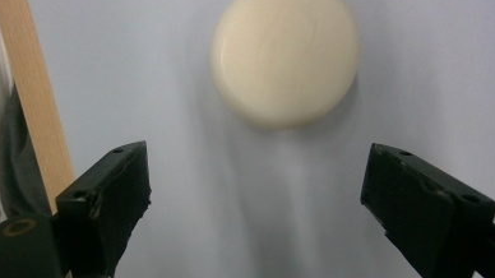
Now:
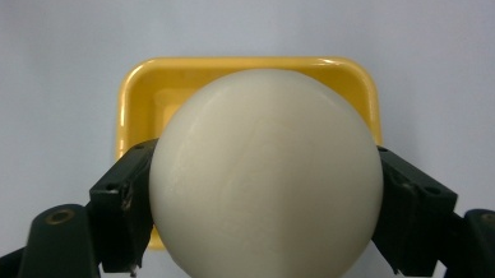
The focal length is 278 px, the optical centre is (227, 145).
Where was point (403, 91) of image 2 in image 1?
out of view
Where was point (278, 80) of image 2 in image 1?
out of view
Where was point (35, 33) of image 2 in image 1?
out of view
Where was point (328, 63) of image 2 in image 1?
out of view
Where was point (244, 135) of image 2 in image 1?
moved
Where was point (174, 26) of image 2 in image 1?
out of view
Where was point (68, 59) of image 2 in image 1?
out of view
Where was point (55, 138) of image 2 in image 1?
out of view
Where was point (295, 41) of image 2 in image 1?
out of view
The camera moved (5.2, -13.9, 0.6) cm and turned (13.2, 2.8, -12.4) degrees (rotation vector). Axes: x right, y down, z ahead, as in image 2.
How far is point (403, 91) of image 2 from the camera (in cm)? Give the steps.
Match in image 1: out of view, so can't triangulate
Depth by eye ≈ 17.8 cm
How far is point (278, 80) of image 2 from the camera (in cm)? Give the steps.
Match in image 1: out of view, so can't triangulate
Depth by eye ≈ 6.8 cm
